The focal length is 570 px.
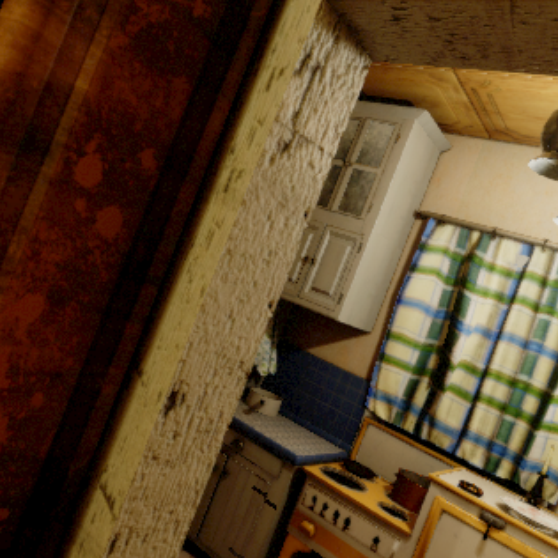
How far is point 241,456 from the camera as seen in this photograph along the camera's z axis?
320 centimetres

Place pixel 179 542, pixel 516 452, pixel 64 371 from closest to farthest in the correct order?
pixel 64 371
pixel 179 542
pixel 516 452

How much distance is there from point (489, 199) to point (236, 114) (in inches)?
109

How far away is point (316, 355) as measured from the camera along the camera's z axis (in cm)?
384

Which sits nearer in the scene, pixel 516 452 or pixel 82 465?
pixel 82 465

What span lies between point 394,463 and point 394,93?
2179 millimetres

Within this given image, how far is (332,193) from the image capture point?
3.44m

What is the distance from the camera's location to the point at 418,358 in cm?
342

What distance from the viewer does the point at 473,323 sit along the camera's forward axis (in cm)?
323

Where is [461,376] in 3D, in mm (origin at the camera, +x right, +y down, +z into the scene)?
(1015, 543, 3240)

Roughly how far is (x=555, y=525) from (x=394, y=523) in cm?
70

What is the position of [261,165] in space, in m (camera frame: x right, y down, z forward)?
(-0.03, -0.20, 1.00)

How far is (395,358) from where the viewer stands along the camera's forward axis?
3468 millimetres

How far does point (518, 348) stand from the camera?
316cm

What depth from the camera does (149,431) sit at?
3.25 feet

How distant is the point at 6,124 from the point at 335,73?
63 centimetres

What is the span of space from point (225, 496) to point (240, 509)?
0.37 ft

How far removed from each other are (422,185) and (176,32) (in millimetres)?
2916

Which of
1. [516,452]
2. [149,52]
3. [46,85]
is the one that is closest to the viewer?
[46,85]

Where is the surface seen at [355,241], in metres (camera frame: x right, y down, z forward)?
(0.44, -0.22, 3.31)

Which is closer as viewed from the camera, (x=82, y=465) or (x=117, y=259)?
(x=117, y=259)

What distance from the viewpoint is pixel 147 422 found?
1.00m
